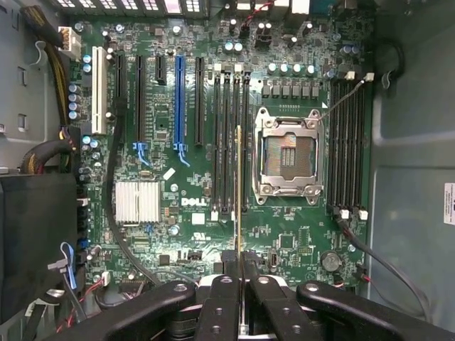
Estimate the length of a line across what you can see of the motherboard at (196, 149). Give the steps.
Physical size ≈ 30.4 cm
Edge pixels: (82, 149), (368, 149)
Size in the image = 368 − 82 = 286 px
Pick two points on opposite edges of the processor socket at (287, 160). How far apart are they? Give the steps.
Physical size ≈ 8.3 cm
Edge pixels: (287, 195), (288, 117)
Size in the image = √((288 − 287)² + (195 − 117)²) = 78 px
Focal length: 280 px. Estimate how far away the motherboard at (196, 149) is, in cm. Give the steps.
Distance = focal length × physical size ÷ size in the image = 280 × 30.4 ÷ 286 = 29.8 cm
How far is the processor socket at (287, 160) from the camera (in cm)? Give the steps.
Distance = focal length × physical size ÷ size in the image = 280 × 8.3 ÷ 78 = 29.8 cm
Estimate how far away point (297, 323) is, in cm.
7.7
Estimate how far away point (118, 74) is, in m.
0.284
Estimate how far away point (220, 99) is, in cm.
29.5
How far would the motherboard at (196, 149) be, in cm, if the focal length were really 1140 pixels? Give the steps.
Distance = focal length × physical size ÷ size in the image = 1140 × 30.4 ÷ 286 = 121.2 cm
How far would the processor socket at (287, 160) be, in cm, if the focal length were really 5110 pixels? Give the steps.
Distance = focal length × physical size ÷ size in the image = 5110 × 8.3 ÷ 78 = 543.8 cm
